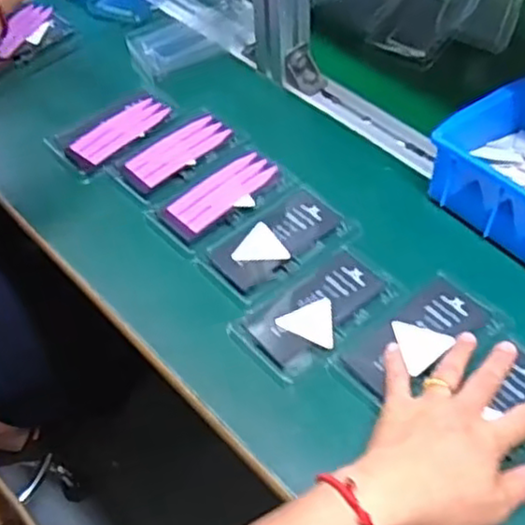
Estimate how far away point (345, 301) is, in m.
0.538
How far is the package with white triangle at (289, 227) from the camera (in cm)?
58.1
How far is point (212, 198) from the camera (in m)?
0.609
